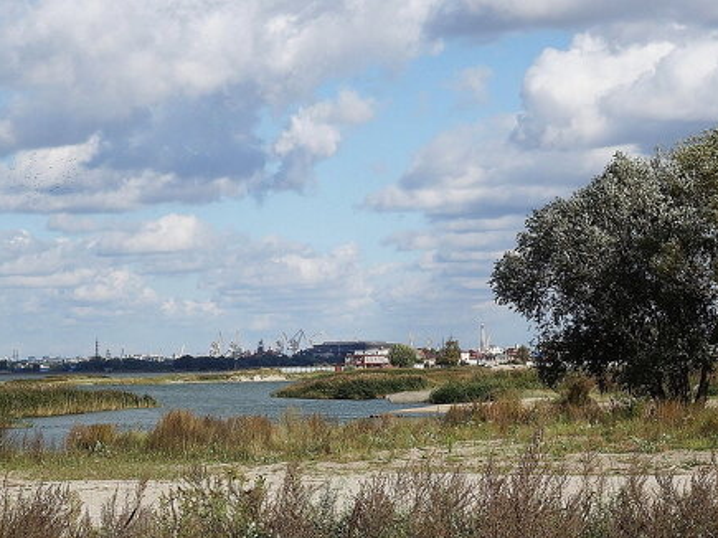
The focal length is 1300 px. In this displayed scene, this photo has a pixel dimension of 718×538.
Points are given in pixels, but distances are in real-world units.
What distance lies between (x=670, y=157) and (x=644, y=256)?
2754mm

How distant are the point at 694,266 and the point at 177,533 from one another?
25.7 meters

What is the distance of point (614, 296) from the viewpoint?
3374 cm

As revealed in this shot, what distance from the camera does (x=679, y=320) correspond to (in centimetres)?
3336

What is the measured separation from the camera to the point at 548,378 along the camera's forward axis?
36.1 m

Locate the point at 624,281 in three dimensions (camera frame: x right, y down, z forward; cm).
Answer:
(667, 33, 3358)

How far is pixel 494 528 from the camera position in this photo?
20.6 ft

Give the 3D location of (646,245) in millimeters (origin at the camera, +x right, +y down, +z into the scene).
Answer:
(7064, -575, 32937)

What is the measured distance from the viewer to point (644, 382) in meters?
33.9

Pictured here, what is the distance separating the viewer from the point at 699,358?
33.5m

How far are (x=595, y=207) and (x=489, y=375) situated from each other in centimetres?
4212

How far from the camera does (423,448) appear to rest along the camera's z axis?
2501cm

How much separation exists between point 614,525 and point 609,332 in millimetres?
25839

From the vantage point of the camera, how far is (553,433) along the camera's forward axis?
26.9m

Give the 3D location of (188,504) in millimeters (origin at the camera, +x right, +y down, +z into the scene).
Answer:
(-1180, 1629, 8875)

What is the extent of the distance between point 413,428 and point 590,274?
671 centimetres

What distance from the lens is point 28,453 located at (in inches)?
963
